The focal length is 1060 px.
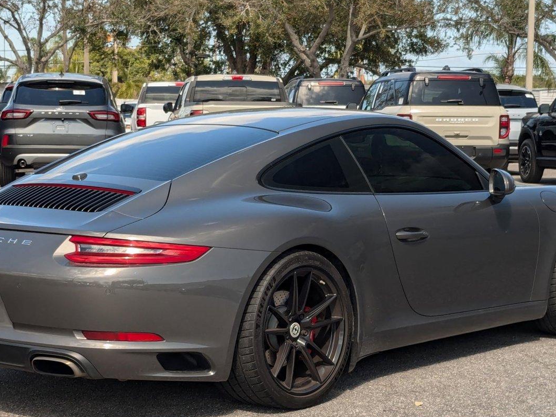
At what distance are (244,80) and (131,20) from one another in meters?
23.9

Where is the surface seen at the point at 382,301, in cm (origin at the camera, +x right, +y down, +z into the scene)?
(54, 48, 545)

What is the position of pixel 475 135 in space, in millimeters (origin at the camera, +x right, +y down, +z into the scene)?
(3435, -1264, 18447)

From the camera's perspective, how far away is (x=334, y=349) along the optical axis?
5.23 metres

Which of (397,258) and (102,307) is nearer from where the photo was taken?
(102,307)

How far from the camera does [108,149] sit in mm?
5903

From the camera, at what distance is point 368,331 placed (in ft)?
17.7

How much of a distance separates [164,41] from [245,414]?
41753 mm

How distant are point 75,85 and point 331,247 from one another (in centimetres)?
1308

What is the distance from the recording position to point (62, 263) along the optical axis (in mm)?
4587

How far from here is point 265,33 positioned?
135ft

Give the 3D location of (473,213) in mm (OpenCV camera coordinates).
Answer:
(1110, 30, 6026)

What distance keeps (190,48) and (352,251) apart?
39.5 metres

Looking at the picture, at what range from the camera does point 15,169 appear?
17.6 meters

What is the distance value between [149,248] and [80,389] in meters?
1.24

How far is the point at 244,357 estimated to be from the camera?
4.80 m

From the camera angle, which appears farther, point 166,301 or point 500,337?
point 500,337

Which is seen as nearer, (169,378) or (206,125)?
(169,378)

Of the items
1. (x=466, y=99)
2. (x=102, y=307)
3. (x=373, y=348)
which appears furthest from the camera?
(x=466, y=99)

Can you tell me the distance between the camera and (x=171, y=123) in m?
6.27

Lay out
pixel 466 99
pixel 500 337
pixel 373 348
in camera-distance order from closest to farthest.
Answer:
pixel 373 348, pixel 500 337, pixel 466 99

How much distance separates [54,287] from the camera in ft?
15.0

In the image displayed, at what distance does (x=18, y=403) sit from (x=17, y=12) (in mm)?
37096
